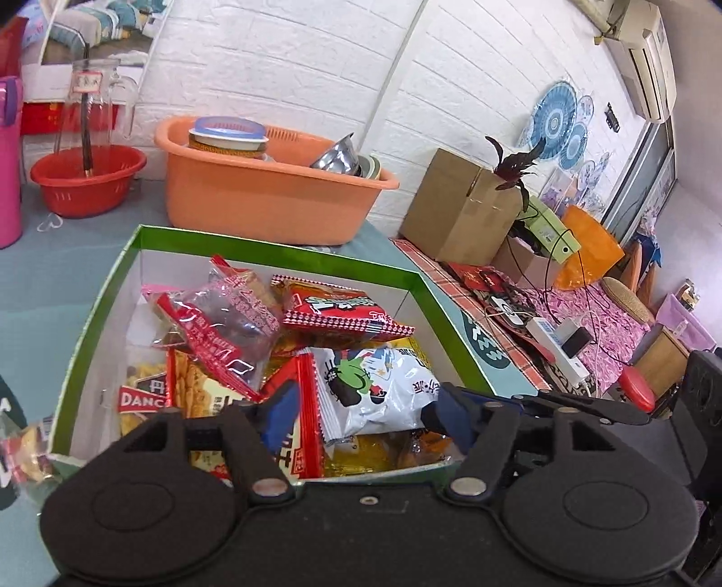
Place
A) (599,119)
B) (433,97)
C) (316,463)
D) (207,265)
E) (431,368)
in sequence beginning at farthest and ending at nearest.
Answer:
(599,119)
(433,97)
(431,368)
(207,265)
(316,463)

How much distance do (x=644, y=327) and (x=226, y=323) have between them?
6.488 ft

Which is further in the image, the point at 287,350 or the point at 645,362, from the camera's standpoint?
the point at 645,362

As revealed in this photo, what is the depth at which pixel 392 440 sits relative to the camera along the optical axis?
20.1cm

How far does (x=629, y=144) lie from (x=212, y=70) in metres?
1.99

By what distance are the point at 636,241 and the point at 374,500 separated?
3.05 meters

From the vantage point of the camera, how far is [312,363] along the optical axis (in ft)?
0.60

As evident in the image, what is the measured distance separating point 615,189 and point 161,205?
6.971 ft

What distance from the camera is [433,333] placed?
309mm

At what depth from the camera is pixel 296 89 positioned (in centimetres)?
48.8

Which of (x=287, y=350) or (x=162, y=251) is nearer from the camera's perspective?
(x=287, y=350)

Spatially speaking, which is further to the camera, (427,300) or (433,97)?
(433,97)

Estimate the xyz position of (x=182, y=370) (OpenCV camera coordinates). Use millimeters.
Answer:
(-99, 32, 156)

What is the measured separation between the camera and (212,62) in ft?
1.24

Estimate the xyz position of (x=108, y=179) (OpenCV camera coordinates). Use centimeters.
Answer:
(-30.9, -15.3, 28.4)

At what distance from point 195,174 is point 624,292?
1950mm

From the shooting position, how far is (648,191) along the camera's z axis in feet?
6.26

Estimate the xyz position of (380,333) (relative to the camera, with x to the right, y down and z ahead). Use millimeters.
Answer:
(8, 17, 240)

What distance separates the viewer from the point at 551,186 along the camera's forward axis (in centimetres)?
111.5

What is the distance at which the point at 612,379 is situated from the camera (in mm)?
729

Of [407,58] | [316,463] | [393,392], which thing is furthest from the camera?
[407,58]

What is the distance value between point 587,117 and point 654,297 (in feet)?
7.76

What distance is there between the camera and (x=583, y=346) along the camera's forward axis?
1.995ft
